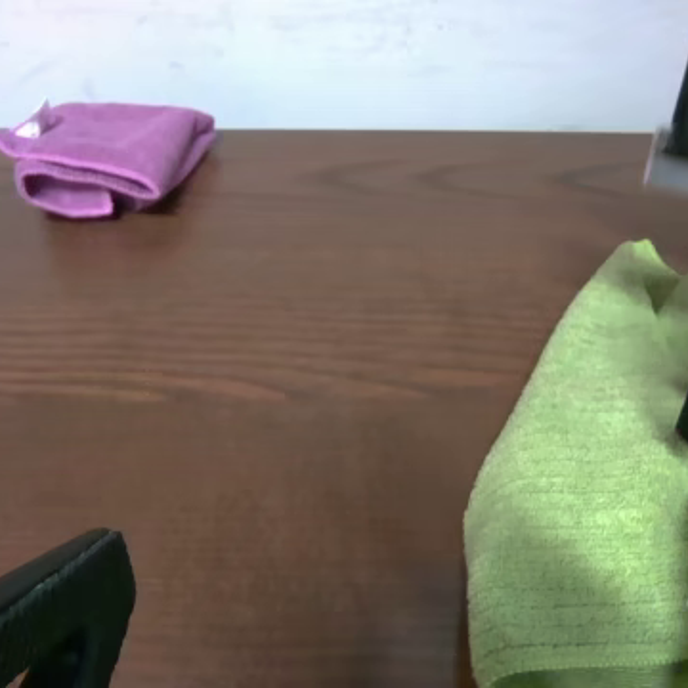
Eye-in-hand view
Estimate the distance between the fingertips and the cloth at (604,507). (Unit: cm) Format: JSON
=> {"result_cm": 18.9}
